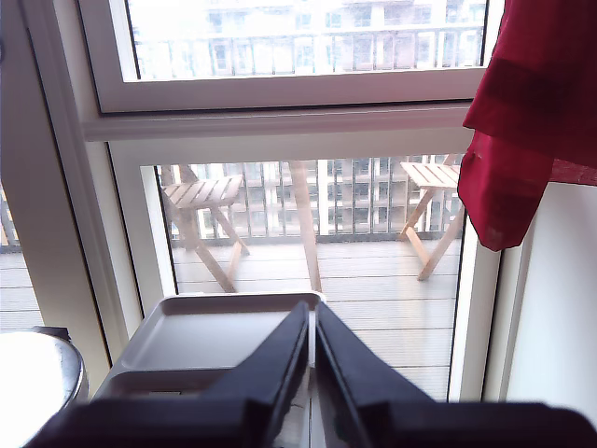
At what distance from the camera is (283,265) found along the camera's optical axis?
84.6 cm

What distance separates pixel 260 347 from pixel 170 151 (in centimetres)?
65.2

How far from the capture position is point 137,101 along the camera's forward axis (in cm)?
66.8

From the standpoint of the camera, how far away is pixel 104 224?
2.258ft

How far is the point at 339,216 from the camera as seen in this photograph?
0.812 m

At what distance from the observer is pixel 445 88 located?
26.77 inches

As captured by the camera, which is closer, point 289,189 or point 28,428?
point 28,428

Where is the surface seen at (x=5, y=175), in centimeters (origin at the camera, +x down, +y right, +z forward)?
(-7.3, -45.5, 64.9)

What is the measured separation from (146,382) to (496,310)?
632 mm

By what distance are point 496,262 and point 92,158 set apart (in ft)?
2.323

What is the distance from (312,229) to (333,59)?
309mm

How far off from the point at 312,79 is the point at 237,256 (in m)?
0.362

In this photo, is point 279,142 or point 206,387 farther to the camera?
point 279,142

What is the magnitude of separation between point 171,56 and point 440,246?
1.939 feet

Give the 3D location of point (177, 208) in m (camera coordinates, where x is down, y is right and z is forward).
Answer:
(-0.029, -0.234, 0.787)

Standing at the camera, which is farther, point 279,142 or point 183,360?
point 279,142

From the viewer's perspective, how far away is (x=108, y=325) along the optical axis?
750 millimetres

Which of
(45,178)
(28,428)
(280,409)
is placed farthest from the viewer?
(45,178)

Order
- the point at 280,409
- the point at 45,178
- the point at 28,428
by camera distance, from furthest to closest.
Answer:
the point at 45,178, the point at 28,428, the point at 280,409

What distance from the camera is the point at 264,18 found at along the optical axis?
65.5 centimetres

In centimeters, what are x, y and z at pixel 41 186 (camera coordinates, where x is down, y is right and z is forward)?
(-5.8, -40.3, 65.6)

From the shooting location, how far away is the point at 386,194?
796mm

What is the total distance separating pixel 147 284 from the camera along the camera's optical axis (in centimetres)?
77.6
